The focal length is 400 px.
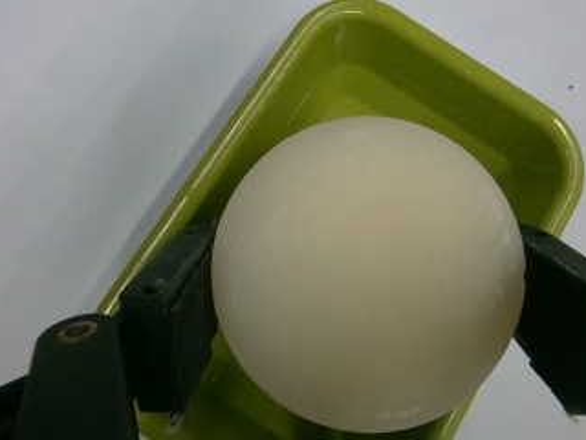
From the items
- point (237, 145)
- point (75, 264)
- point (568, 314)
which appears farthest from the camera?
point (75, 264)

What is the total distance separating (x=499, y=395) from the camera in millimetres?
131

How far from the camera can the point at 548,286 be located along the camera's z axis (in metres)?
0.075

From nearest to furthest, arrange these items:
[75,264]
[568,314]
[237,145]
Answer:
[568,314], [237,145], [75,264]

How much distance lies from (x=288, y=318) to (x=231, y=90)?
99mm

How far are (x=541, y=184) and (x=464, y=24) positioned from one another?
0.076 m

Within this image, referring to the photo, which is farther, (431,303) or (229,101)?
(229,101)

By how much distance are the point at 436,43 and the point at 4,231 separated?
150 mm

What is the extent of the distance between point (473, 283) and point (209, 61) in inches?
4.75

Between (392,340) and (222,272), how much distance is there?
0.117 ft

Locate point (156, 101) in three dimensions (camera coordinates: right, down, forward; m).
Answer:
(-0.048, -0.042, 0.145)

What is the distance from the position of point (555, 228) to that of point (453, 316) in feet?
0.182

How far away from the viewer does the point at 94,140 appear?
0.471 feet

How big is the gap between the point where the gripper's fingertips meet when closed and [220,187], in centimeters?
4.2

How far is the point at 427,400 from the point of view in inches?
2.89

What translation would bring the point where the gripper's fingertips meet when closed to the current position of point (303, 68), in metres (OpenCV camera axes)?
(-0.016, -0.052, 0.005)

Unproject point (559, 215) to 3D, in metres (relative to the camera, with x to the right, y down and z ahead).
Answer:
(0.074, -0.001, 0.104)

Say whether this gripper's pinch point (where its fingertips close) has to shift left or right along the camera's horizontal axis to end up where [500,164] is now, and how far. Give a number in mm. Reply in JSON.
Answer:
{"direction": "right", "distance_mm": 51}

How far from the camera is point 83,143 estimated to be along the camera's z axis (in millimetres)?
143

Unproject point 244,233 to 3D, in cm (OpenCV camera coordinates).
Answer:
(-0.9, 0.3, 7.9)

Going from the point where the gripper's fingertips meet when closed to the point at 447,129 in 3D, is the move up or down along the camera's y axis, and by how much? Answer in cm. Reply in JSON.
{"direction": "up", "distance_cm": 3.8}

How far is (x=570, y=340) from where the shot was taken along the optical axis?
0.069 metres

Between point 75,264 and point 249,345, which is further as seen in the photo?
point 75,264

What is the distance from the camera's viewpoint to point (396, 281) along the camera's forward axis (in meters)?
0.072

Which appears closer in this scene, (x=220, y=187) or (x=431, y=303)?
(x=431, y=303)

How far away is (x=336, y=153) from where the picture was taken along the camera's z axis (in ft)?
0.252

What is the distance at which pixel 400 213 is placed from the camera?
0.239 feet
